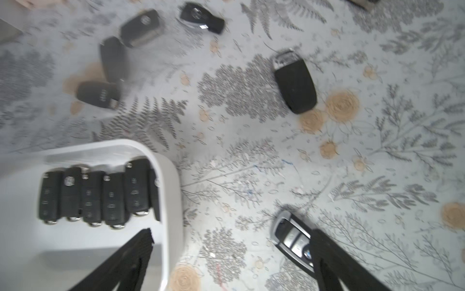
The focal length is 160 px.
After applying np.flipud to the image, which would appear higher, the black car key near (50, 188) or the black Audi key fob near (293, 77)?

The black car key

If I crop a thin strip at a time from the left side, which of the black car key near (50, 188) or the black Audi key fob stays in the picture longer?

The black Audi key fob

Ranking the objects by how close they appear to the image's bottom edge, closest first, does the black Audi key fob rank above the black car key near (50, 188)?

No

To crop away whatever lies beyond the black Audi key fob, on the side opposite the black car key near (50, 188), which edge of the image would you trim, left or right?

Right

